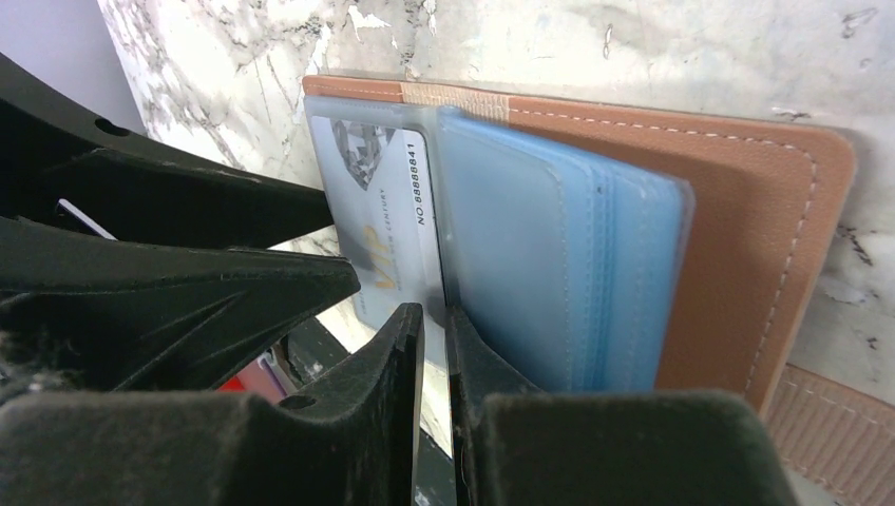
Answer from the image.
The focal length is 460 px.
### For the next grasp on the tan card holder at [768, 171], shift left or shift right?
right

